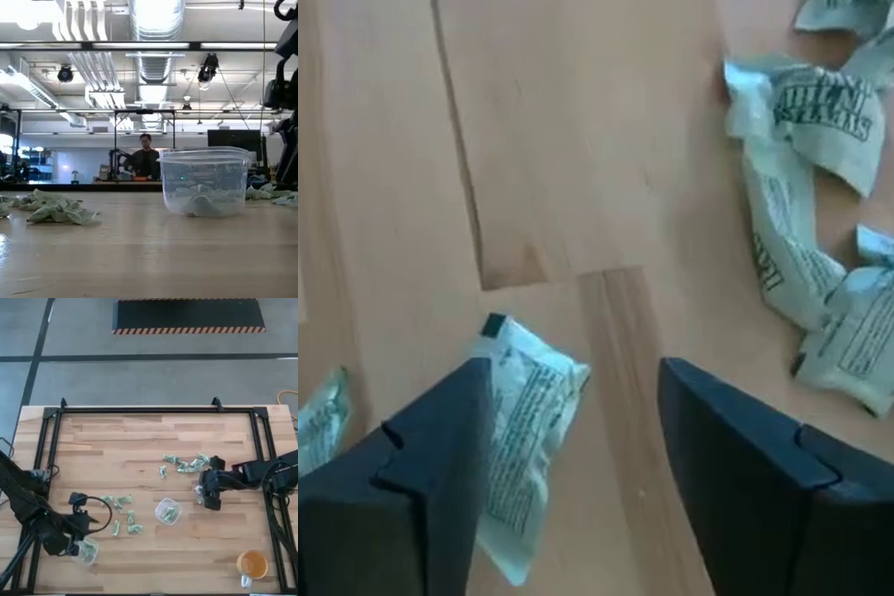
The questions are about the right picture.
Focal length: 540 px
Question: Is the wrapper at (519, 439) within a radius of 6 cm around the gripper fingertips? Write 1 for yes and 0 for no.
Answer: 1

